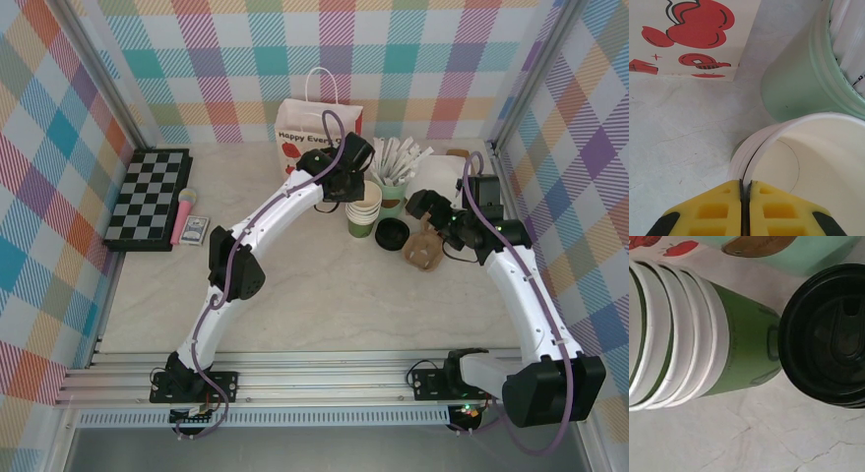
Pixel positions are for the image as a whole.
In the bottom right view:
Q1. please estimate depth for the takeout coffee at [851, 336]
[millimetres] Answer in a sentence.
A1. From where the picture was taken, the takeout coffee at [851, 336] is about 286 mm away.

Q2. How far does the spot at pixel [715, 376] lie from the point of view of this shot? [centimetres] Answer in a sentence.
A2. The estimated depth of the spot at pixel [715, 376] from the camera is 24.8 cm.

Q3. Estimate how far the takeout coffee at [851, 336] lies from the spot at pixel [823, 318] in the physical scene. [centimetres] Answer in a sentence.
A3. The spot at pixel [823, 318] and the takeout coffee at [851, 336] sit about 2.4 cm from each other.

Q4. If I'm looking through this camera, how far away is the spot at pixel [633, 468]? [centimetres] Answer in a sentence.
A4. The camera is separated from the spot at pixel [633, 468] by 45.8 cm.

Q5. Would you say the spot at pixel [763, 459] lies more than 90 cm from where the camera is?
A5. No.

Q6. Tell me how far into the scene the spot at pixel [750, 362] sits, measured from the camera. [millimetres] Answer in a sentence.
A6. The spot at pixel [750, 362] lies at roughly 278 mm from the camera.

